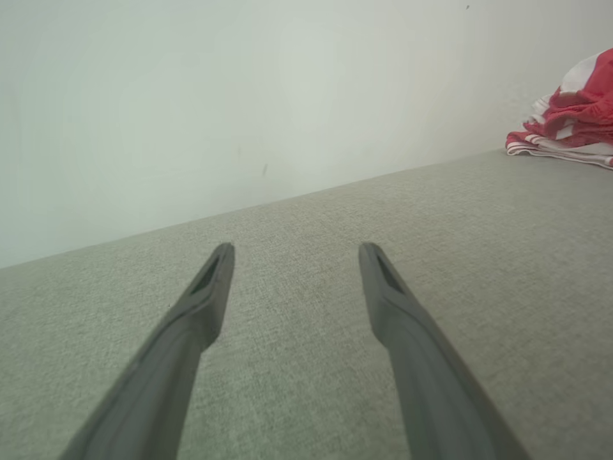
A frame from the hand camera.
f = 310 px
What's the distance from my viewpoint to point (228, 134)?
Roughly 47.9 centimetres
In terms of depth, which comes first from the camera: point (528, 45) or point (0, 153)?
Point (0, 153)
In terms of distance from the camera, by what margin does point (135, 86) exceed point (403, 218)?
Roughly 14.3 centimetres
Has point (320, 127) got more than 100 centimetres of space between it and the camera? Reply YES or NO.
NO
i need the depth for point (111, 213)
Roughly 44.2 centimetres
So how far is point (528, 45) from point (111, 213)?
Roughly 86.8 centimetres
How far is point (0, 153) to point (320, 127)?
Roughly 44.8 centimetres
